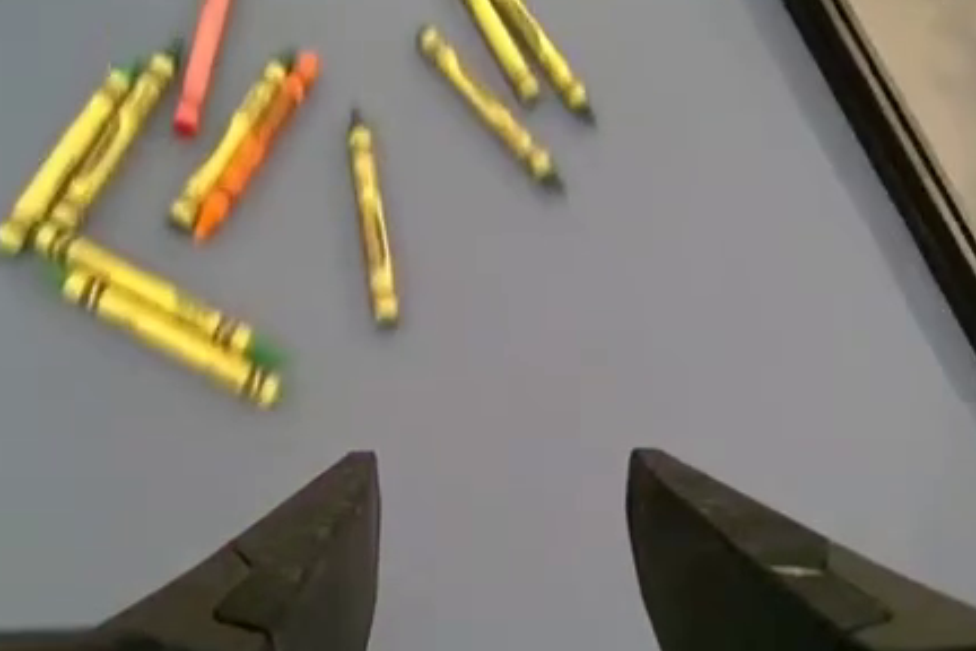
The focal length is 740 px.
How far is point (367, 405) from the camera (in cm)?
26.7
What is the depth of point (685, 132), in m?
0.352
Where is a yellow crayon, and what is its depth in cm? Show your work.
Location: (111, 304)
Endpoints: (64, 278), (278, 395)
Apparent size = sqrt((278 - 64)^2 + (395 - 278)^2) = 244 px
Actual size: about 8.0 cm
Depth = focal length * actual size / apparent size = 740 * 8.0 / 244 = 24.3 cm
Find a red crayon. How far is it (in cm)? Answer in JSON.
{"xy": [206, 35], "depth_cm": 28.4}
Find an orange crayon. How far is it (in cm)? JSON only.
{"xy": [303, 73], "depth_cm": 29.2}
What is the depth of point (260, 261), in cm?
27.1
